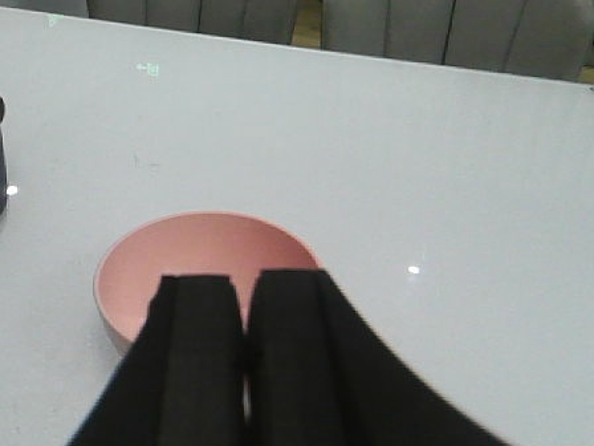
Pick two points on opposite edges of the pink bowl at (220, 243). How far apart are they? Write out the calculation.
Actual size: about 13.7 cm
Opposite edges: (96, 297), (304, 244)
Size in pixels = sqrt((304 - 96)^2 + (297 - 244)^2) = 215 px
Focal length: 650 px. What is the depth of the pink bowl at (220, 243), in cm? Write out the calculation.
Distance = focal length * actual size / size in pixels = 650 * 13.7 / 215 = 41.4 cm
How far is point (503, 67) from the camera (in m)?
1.230
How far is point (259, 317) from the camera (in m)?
0.093
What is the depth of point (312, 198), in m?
0.579
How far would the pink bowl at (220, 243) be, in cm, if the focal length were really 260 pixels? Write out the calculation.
Distance = focal length * actual size / size in pixels = 260 * 13.7 / 215 = 16.6 cm
